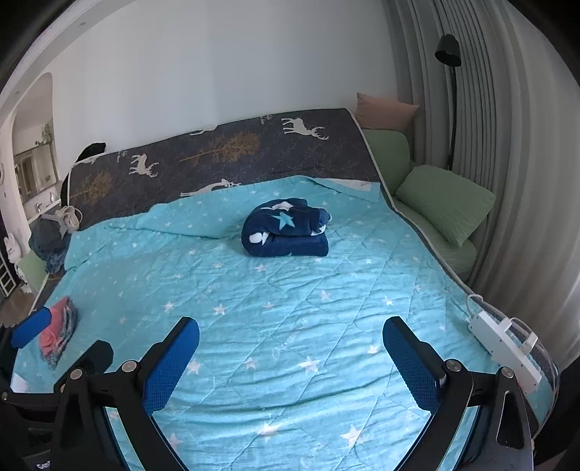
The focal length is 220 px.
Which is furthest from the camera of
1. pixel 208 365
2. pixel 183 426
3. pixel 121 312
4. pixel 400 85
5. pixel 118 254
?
pixel 400 85

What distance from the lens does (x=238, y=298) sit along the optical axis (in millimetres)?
409

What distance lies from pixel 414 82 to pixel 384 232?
1168 mm

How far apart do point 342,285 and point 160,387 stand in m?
0.404

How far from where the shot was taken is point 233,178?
3.271 feet

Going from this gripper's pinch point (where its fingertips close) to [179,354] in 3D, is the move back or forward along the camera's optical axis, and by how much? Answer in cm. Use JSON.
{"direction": "back", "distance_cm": 4.3}

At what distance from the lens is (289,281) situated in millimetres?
444

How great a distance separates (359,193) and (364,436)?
2.938 feet

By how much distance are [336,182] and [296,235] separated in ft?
1.816

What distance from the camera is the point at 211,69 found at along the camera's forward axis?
953mm

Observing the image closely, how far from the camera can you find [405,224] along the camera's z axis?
735mm

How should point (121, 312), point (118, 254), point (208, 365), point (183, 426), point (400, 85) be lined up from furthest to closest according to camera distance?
point (400, 85) → point (118, 254) → point (121, 312) → point (208, 365) → point (183, 426)

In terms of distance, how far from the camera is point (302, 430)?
0.203m

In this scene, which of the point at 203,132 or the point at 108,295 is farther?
the point at 203,132

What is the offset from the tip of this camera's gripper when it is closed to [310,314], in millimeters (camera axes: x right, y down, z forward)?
(31, 69, 240)

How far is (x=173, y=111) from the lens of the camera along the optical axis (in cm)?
104.0

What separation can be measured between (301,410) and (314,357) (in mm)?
86

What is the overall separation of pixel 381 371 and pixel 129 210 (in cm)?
129.5

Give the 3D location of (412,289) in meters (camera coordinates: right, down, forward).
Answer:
(0.277, 0.084, 0.451)

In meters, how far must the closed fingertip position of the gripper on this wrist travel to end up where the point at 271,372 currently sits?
0.199

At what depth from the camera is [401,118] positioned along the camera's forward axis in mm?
1055

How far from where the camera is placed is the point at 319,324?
35.2cm

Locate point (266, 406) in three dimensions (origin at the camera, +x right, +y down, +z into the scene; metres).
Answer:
(-0.032, 0.195, 0.233)

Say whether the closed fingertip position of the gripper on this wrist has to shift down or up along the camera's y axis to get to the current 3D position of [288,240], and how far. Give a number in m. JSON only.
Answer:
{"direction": "up", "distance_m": 0.063}

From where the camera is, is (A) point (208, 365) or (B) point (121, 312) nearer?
(A) point (208, 365)

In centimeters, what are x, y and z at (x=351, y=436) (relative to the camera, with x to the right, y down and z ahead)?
(7.1, 21.9, 19.0)

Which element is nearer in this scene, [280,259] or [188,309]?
[188,309]
